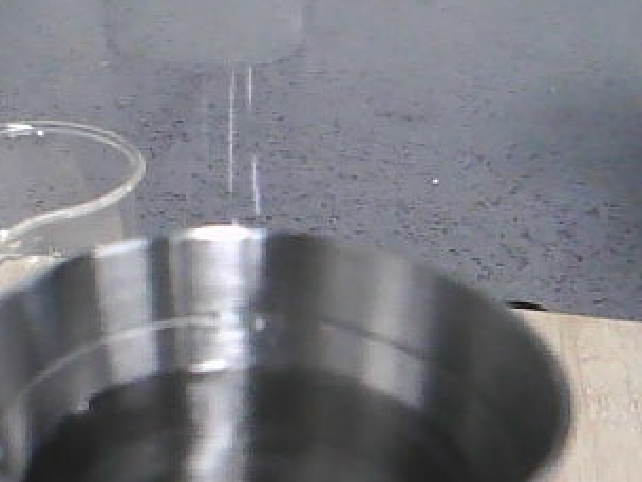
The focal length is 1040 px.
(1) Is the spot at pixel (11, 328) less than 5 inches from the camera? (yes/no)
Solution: Yes.
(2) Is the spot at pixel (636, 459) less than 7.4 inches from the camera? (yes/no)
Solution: No.
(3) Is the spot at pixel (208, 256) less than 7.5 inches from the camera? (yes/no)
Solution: Yes.
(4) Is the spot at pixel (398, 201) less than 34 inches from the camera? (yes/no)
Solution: Yes.
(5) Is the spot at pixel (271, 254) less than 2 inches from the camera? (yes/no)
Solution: No.
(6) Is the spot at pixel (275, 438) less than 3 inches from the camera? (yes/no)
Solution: No.
